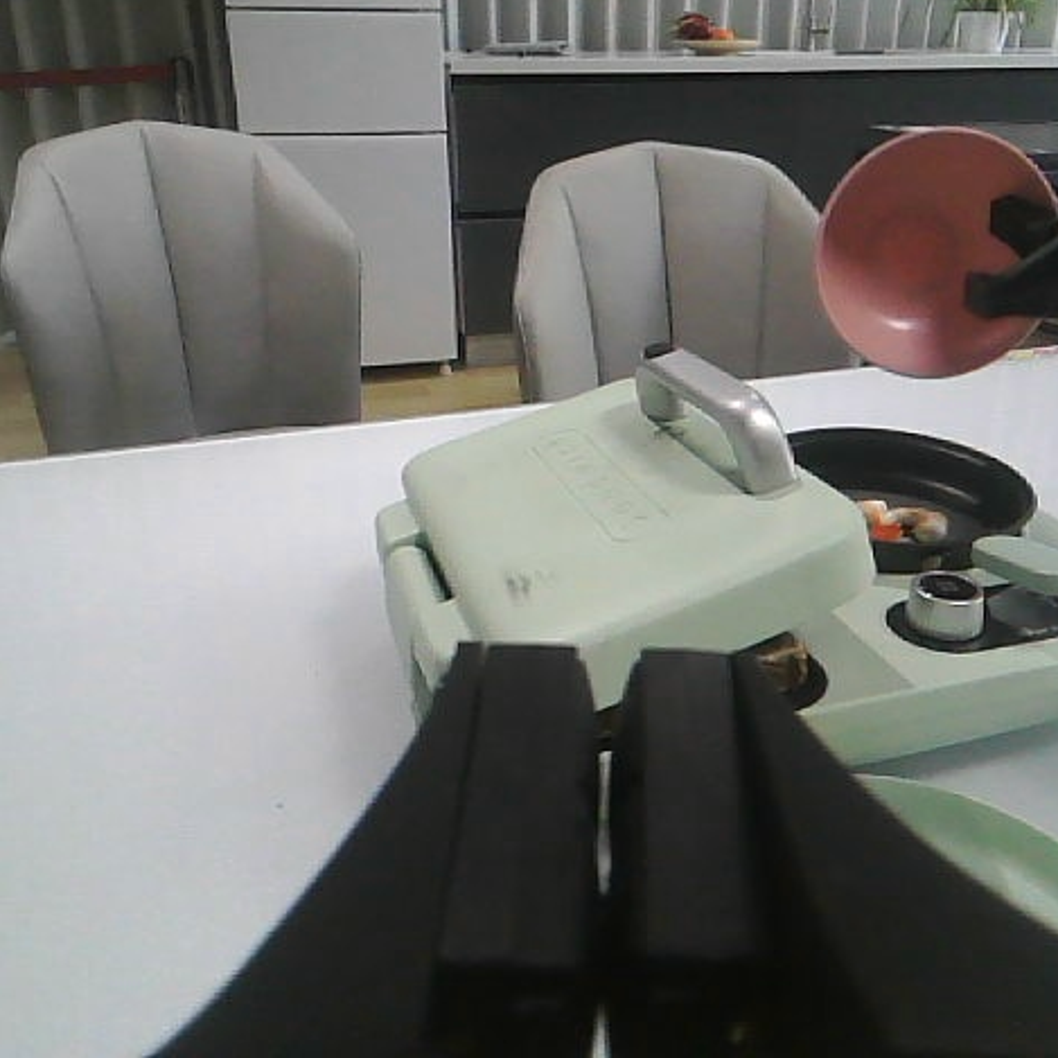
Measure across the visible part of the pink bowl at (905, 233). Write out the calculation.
Physical span ≈ 13.0 cm
Edges: (912, 375), (951, 128)
Span in the image = √((951 − 912)² + (375 − 128)²) = 250 px
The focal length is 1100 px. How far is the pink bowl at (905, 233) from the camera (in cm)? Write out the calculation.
Distance from the camera = focal length × physical span ÷ span in the image = 1100 × 13.0 ÷ 250 = 57.2 cm
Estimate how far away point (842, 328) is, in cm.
61.6
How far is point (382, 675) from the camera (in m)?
0.584
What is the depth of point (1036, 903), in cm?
43.0
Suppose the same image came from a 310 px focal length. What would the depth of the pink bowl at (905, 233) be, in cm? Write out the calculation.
Distance from the camera = focal length × physical span ÷ span in the image = 310 × 13.0 ÷ 250 = 16.1 cm
